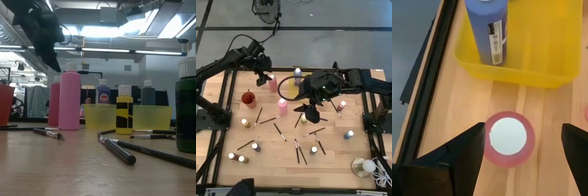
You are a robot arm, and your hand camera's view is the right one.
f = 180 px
(1) How far does the shallow yellow tray at (549, 49) lie from the point of view of this shot? Report lengths in m.
Solution: 0.32 m
(2) How far does the surface at (569, 37) lie from the point of view of this shot? Report lengths in m.
Solution: 0.31 m
(3) How far does the upright blue bottle at (489, 27) lie from the point of view of this shot? Report lengths in m.
Solution: 0.21 m
